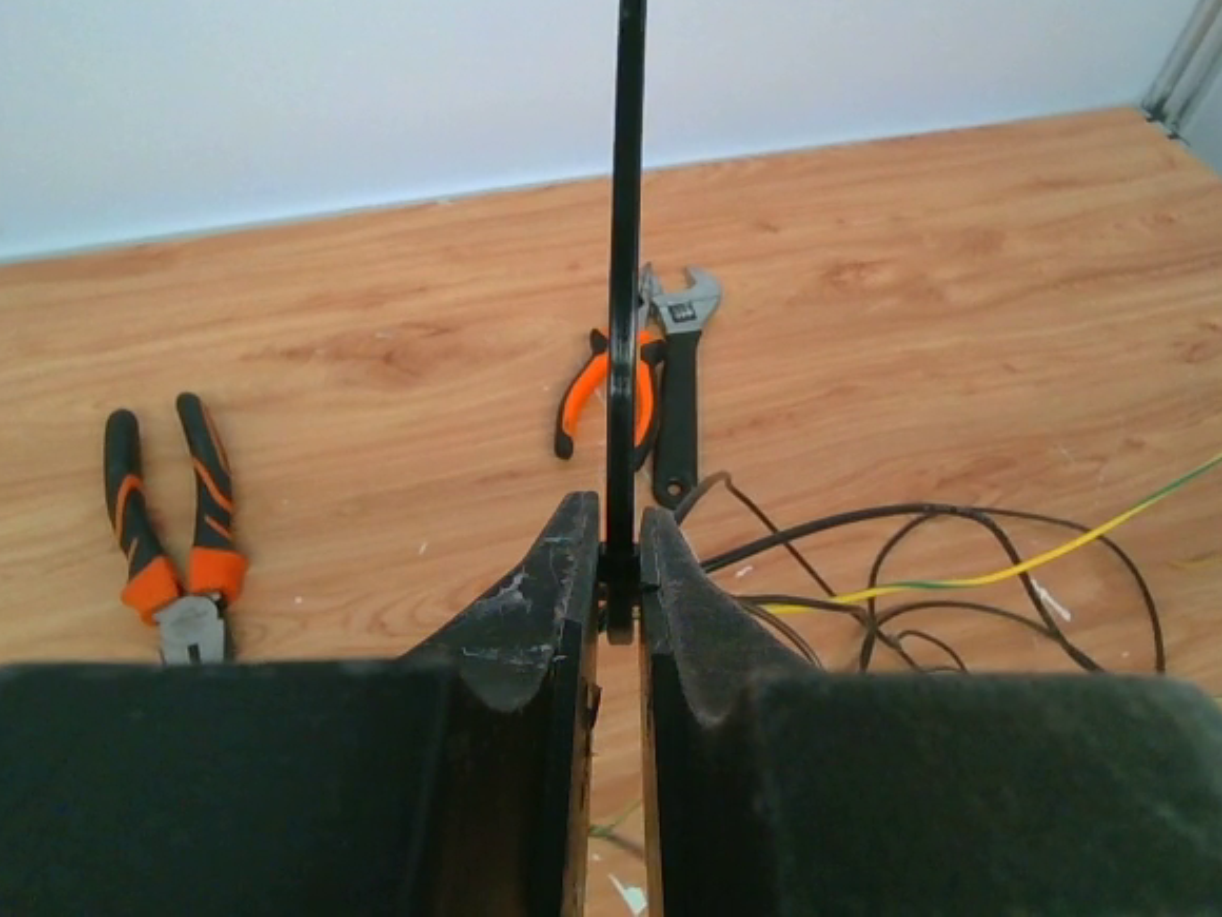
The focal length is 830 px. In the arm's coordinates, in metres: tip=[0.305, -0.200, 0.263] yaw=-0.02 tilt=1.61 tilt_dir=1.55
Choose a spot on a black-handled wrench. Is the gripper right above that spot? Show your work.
Black-handled wrench: at (683, 310)
Where the gripper would land: (608, 873)
Gap right in the picture ~ 0.039 m
Gap up in the picture ~ 0.323 m
Picture right, in the arm's axes = (cos(yaw), sin(yaw)) = (cos(-0.02), sin(-0.02)) = (1.000, -0.020)
Picture up, in the arm's axes = (-sin(yaw), cos(yaw)) = (0.020, 1.000)
Move = gap right * picture right + gap up * picture up = 0.039 * (1.000, -0.020) + 0.323 * (0.020, 1.000) = (0.045, 0.322) m
Goal = tip + move = (0.305, -0.200) + (0.045, 0.322) = (0.350, 0.122) m
Distance to move = sqrt(0.045**2 + 0.322**2) = 0.325 m
Lined up (within 0.02 m)? 0.325 >= 0.02, so no
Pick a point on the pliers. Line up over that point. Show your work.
Pliers: at (188, 612)
Where the gripper would land: (608, 873)
Gap right in the picture ~ -0.198 m
Gap up in the picture ~ 0.098 m
Picture right, in the arm's axes = (cos(yaw), sin(yaw)) = (cos(-0.02), sin(-0.02)) = (1.000, -0.020)
Picture up, in the arm's axes = (-sin(yaw), cos(yaw)) = (0.020, 1.000)
Move = gap right * picture right + gap up * picture up = -0.198 * (1.000, -0.020) + 0.098 * (0.020, 1.000) = (-0.196, 0.102) m
Goal = tip + move = (0.305, -0.200) + (-0.196, 0.102) = (0.109, -0.098) m
Distance to move = sqrt((-0.196)**2 + 0.102**2) = 0.221 m
Lined up already (within 0.02 m)? 0.221 >= 0.02, so no
